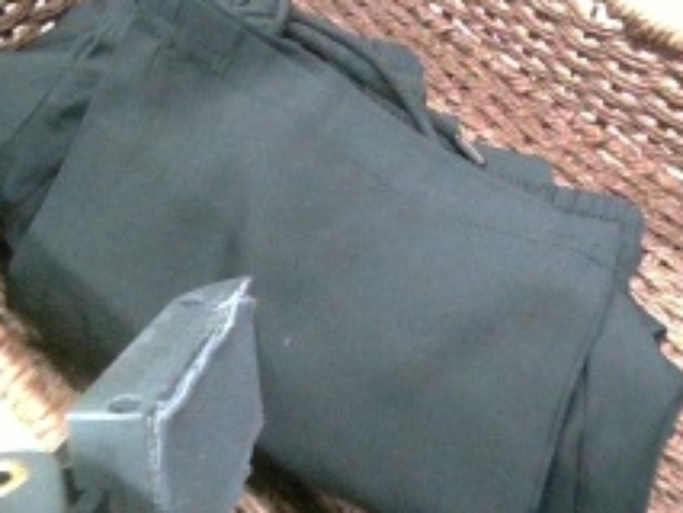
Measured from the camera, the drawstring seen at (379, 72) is 26 centimeters away.
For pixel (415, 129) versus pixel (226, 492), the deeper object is pixel (415, 129).
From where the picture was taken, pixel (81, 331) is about 25 centimeters away.
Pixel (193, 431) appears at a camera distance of 7 centimeters.
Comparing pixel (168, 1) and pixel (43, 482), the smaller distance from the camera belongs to pixel (43, 482).
